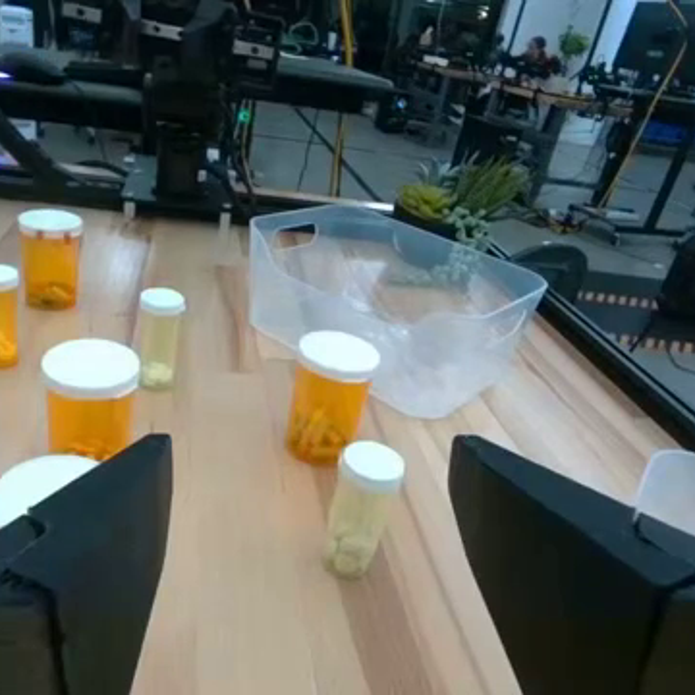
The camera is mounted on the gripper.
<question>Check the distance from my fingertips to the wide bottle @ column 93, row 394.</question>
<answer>0.200 m.</answer>
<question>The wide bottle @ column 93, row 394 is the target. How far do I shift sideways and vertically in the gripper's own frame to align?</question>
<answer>Left 0.089 m and down 0.065 m.</answer>
